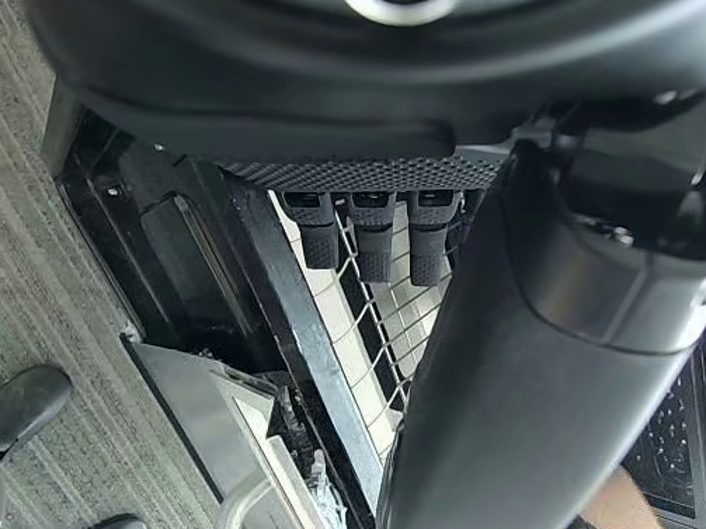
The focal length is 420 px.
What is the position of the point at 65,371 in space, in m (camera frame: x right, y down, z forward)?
(-0.399, 0.150, 0.647)

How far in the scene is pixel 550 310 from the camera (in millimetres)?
63

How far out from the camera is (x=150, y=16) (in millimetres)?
52

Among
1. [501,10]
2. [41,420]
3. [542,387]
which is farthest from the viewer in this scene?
[41,420]

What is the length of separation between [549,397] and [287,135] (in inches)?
2.39

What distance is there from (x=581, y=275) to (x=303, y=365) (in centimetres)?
16.7

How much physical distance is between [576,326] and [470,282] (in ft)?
0.061

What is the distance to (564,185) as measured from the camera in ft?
0.199

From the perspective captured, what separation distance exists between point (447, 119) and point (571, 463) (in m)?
0.066

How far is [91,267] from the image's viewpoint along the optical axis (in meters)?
0.648

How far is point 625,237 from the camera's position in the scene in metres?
0.057

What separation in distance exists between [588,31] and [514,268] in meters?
0.034

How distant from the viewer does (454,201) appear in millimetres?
134

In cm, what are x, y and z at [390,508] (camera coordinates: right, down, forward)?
(0.9, 5.8, 10.0)

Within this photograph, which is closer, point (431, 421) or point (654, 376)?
point (654, 376)

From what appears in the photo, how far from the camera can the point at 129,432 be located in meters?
0.689

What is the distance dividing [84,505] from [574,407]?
2.652 ft

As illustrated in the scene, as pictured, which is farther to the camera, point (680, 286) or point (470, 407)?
point (470, 407)

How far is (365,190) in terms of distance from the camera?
0.395 ft

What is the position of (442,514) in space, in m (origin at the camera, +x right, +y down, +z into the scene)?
(0.019, 0.054, 0.089)

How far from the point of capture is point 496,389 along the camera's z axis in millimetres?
72

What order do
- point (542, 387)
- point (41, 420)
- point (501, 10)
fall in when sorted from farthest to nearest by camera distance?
point (41, 420) > point (542, 387) > point (501, 10)
